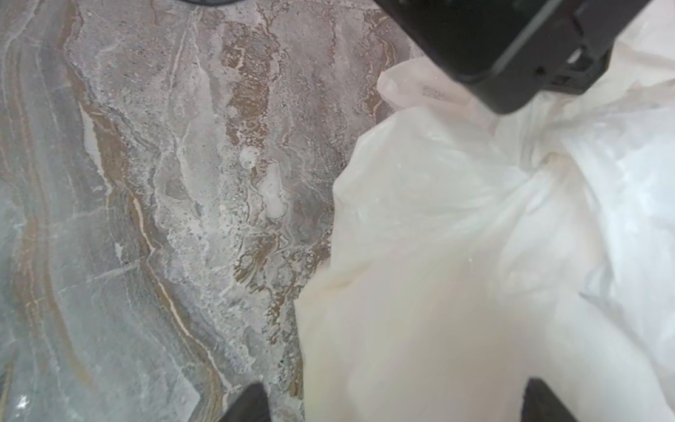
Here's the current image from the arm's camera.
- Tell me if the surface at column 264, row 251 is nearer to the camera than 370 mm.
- yes
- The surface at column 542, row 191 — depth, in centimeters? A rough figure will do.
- About 11 cm.
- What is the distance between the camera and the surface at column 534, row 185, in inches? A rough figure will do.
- Roughly 4 in.
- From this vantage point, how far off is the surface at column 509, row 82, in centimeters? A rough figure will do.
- Estimated at 7 cm.
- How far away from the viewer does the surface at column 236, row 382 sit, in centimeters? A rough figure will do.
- It's about 23 cm away.
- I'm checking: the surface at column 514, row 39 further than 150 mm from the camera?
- no
